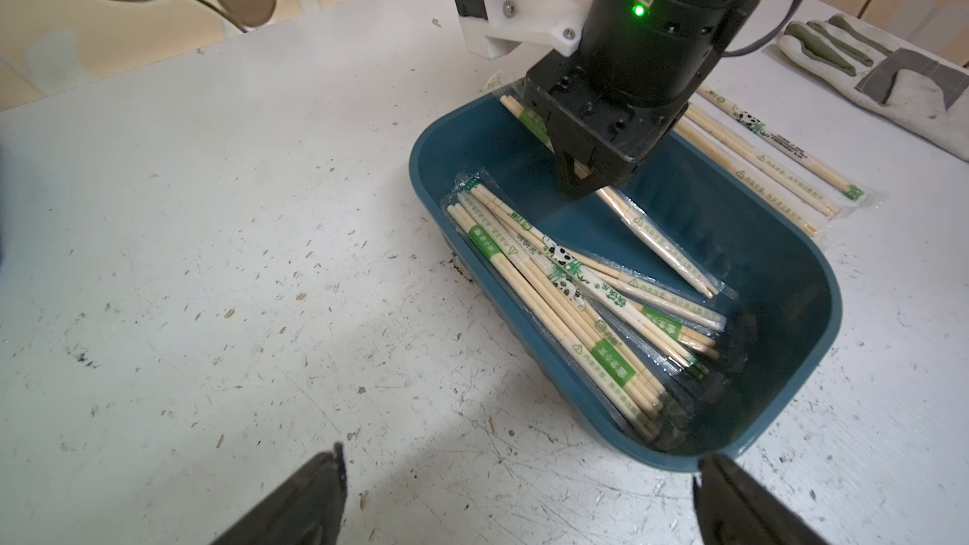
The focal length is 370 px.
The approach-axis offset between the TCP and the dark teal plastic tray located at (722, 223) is 16.6 cm.
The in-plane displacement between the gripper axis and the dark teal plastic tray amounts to 13.2 cm right and 0.0 cm up.
